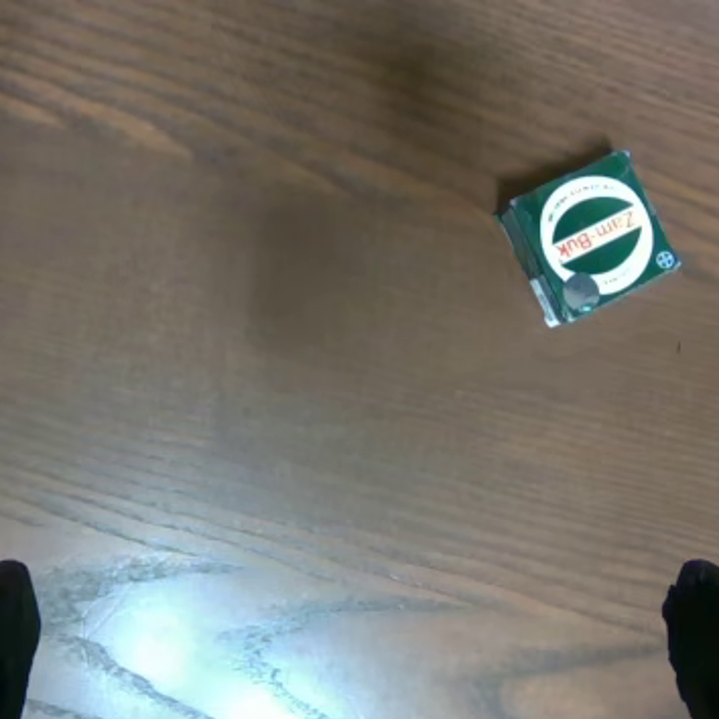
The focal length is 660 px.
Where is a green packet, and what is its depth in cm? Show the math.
Pixel: (587, 236)
Edge pixels: (524, 269), (652, 207)
Span in the image = sqrt((652 - 524)^2 + (269 - 207)^2) = 142 px
Physical span: about 6.7 cm
Distance from the camera = focal length * physical span / span in the image = 660 * 6.7 / 142 = 31.1 cm
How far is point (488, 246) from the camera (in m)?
0.325
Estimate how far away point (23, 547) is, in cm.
29.3
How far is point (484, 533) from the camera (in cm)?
31.6
